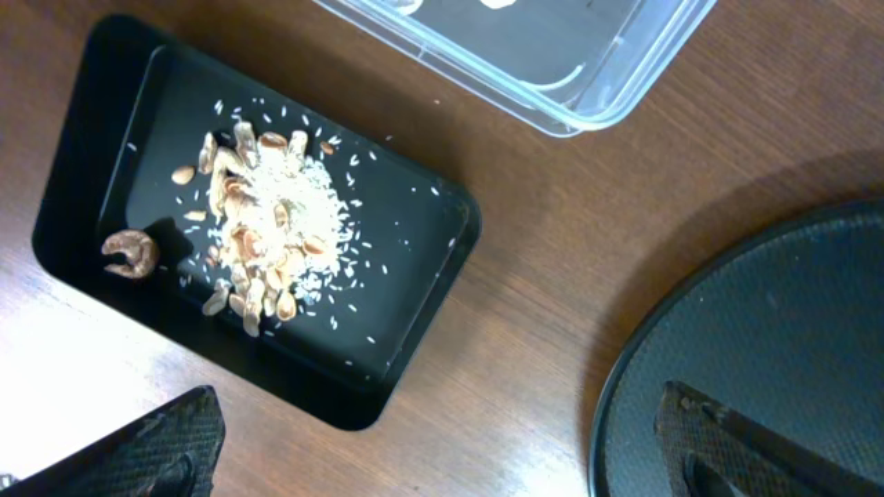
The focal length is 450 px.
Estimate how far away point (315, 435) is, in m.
0.36
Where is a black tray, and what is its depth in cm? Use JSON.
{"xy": [152, 84], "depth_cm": 30.8}
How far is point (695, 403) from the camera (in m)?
0.08
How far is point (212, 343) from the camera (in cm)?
32.0
